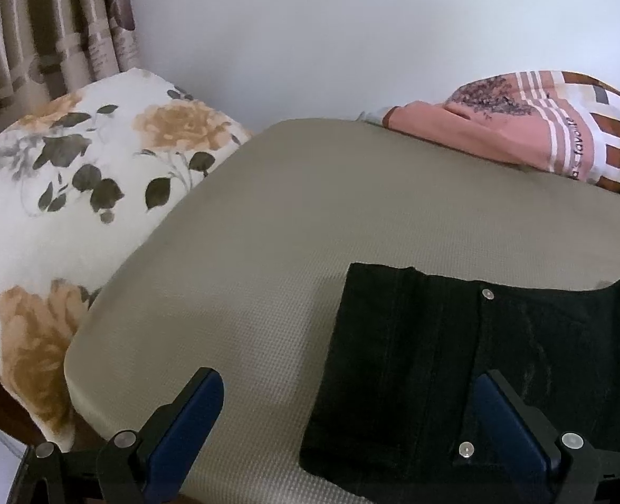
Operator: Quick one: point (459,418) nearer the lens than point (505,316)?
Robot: yes
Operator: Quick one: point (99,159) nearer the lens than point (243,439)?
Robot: no
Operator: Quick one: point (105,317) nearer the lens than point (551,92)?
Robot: yes
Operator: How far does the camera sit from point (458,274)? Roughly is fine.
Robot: about 27 cm
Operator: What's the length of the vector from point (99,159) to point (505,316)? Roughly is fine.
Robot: about 51 cm
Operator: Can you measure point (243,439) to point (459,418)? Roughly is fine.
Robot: about 14 cm
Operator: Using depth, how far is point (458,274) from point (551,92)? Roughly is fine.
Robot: about 46 cm
